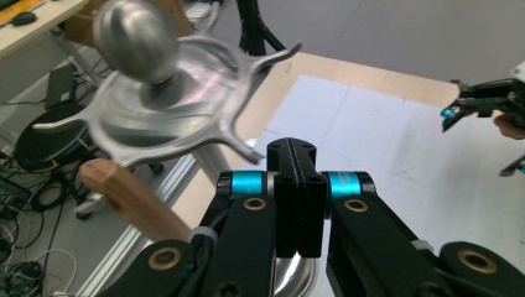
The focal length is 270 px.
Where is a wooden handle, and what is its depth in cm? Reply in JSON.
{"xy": [107, 177], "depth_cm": 9.9}
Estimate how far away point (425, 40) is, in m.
1.592
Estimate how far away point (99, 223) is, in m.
1.227
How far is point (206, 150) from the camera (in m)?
0.168
